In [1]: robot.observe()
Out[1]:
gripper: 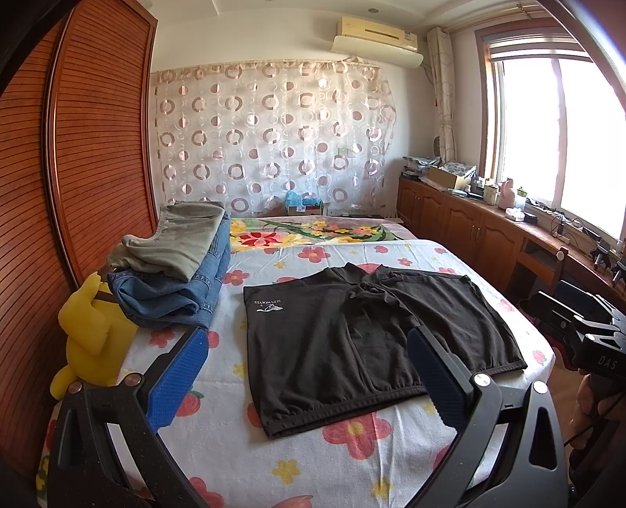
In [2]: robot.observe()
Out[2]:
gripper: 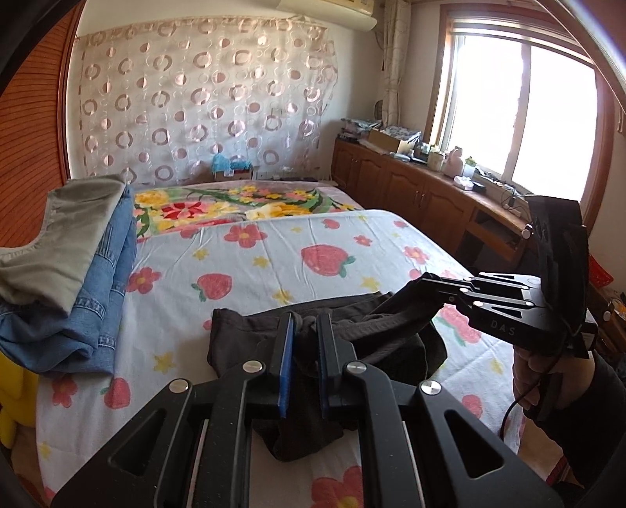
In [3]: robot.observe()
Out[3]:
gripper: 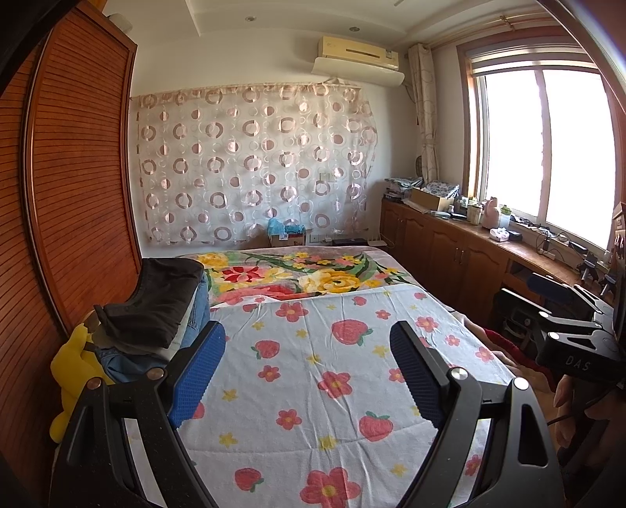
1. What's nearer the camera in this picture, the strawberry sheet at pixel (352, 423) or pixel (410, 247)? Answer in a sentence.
Of the strawberry sheet at pixel (352, 423) and pixel (410, 247), the shallower in depth is the strawberry sheet at pixel (352, 423).
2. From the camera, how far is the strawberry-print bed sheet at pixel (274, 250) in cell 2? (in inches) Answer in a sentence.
Measured from the camera, the strawberry-print bed sheet at pixel (274, 250) in cell 2 is 14.5 in away.
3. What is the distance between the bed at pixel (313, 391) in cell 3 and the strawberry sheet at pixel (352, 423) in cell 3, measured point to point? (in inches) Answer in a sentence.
Measured point to point, the bed at pixel (313, 391) in cell 3 and the strawberry sheet at pixel (352, 423) in cell 3 are 3.1 in apart.
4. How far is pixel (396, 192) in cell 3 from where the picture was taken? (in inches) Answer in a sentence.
Measured from the camera, pixel (396, 192) in cell 3 is 85.1 in away.
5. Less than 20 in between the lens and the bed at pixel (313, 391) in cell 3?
Yes
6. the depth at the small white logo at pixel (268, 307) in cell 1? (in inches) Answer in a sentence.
Relative to the camera, the small white logo at pixel (268, 307) in cell 1 sits at a depth of 14.7 in.
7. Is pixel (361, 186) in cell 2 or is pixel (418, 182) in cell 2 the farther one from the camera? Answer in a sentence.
Between pixel (418, 182) in cell 2 and pixel (361, 186) in cell 2, the one that lies farther from the camera is pixel (361, 186) in cell 2.
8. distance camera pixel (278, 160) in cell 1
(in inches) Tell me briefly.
The depth of pixel (278, 160) in cell 1 is 80.9 in.
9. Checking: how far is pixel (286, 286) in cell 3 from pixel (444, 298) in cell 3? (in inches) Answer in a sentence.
The distance of pixel (286, 286) in cell 3 from pixel (444, 298) in cell 3 is about 49.5 in.
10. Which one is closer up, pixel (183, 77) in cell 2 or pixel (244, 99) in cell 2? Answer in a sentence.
Weighing pixel (183, 77) in cell 2 against pixel (244, 99) in cell 2 for camera distance, the nearer is pixel (183, 77) in cell 2.
